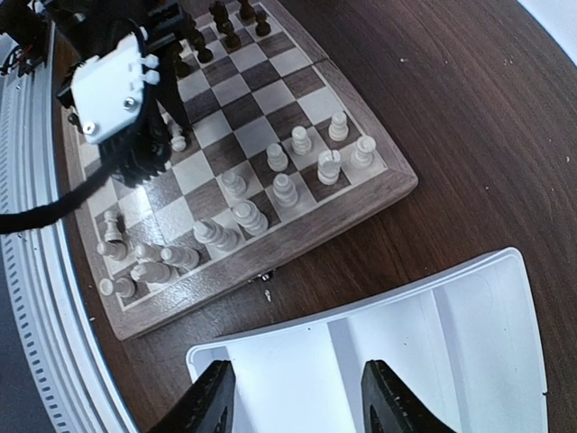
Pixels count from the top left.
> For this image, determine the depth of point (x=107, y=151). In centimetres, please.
Around 13.0 centimetres.
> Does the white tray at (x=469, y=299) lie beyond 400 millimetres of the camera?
No
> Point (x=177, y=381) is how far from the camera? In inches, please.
Its depth is about 9.1 inches.
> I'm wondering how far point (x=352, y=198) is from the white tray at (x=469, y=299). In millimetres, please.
Best guess: 135 millimetres.
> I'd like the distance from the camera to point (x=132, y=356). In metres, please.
0.238 metres or so.
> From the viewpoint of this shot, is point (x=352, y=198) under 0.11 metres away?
No
